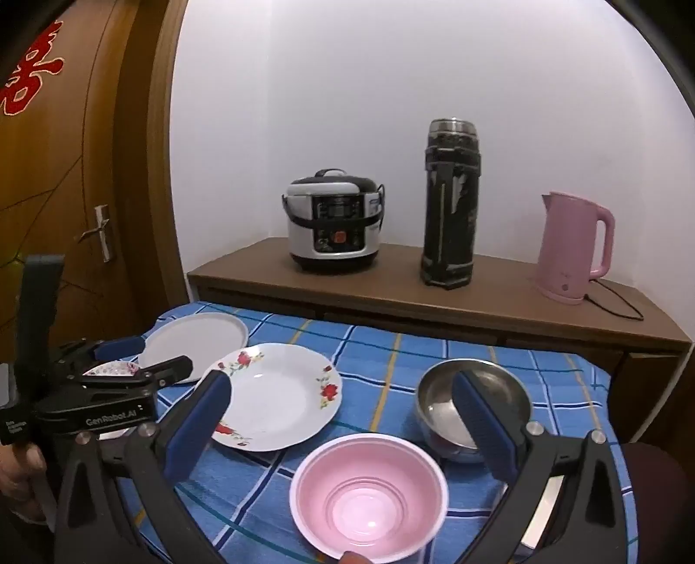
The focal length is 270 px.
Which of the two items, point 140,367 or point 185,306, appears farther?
point 185,306

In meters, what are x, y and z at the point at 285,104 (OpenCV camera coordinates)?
(-0.186, -0.669, 0.737)

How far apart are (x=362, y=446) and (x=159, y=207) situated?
618mm

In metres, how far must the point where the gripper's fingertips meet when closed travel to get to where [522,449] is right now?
0.09

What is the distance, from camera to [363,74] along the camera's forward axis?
0.62m

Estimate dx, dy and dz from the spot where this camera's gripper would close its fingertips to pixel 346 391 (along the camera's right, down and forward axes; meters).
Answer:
(0.009, 0.083, 0.192)

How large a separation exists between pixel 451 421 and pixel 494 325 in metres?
0.23

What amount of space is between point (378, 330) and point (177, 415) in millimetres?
400

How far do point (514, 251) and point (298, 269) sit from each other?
2.149 feet

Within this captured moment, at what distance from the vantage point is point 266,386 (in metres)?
0.33

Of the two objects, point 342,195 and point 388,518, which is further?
point 342,195

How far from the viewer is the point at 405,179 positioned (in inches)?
28.83

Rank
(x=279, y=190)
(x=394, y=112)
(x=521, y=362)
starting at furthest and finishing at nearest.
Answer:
1. (x=279, y=190)
2. (x=394, y=112)
3. (x=521, y=362)

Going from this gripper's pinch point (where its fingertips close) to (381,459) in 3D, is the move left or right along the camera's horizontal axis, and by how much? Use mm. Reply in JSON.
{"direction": "right", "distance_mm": 37}

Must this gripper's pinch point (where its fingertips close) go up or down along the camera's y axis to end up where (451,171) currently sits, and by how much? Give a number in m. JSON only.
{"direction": "up", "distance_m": 0.259}

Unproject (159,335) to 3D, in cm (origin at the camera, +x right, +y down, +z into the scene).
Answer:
(-34.7, 7.5, 42.5)

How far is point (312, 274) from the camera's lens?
58.0 centimetres

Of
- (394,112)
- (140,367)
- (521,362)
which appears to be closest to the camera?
(140,367)

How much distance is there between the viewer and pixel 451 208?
0.44 m

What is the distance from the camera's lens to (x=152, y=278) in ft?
1.81

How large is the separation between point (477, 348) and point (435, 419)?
0.19 metres

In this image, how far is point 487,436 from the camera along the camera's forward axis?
0.245ft

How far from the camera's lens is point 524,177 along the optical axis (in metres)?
0.60

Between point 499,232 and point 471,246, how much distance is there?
31.9 centimetres

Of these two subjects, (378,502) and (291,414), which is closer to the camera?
(378,502)

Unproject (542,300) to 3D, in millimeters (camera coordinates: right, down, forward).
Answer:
(433, 8, 445)

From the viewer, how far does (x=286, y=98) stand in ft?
2.38
